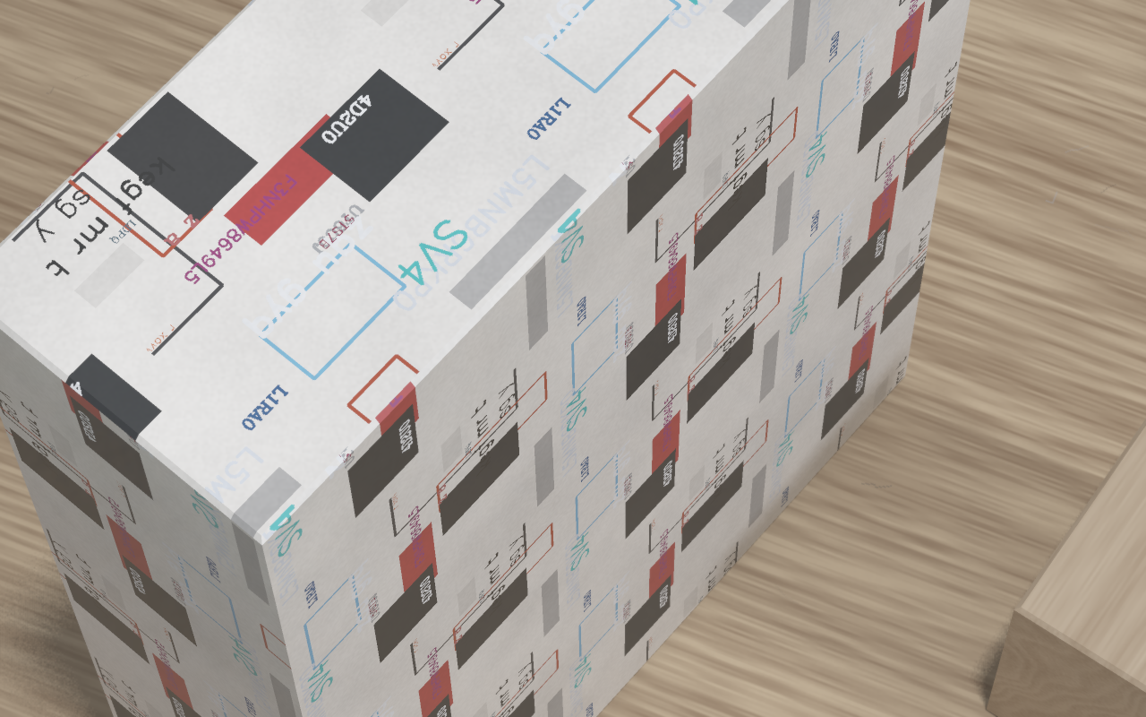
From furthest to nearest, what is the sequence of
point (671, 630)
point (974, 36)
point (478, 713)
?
point (974, 36), point (671, 630), point (478, 713)

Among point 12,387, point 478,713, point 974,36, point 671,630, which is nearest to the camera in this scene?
point 12,387

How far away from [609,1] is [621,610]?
174mm

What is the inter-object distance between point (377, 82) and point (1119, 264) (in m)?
0.266

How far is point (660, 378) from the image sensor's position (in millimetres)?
586

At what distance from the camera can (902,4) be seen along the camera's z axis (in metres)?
0.563

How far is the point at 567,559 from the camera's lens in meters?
0.609

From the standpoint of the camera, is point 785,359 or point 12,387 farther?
point 785,359

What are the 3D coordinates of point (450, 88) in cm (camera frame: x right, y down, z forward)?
(-1.7, -3.8, 51.1)

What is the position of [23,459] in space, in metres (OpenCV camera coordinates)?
(-0.083, 0.015, 0.549)

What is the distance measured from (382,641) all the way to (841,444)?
18.6cm

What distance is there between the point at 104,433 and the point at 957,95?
30.0 cm

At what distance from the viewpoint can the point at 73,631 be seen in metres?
0.706

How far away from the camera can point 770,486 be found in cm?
69.3

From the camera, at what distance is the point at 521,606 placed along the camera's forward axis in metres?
0.604

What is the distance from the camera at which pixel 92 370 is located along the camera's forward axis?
0.493 m

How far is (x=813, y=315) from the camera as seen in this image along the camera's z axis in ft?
2.095

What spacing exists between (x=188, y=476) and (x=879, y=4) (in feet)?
0.455

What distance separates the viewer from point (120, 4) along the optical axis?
2.511 ft

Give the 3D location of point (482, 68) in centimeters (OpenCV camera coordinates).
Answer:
(-1.3, -4.1, 51.2)

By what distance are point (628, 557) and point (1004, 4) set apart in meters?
0.184

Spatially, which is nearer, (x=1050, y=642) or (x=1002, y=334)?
(x=1050, y=642)

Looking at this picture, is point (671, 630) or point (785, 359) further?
point (671, 630)
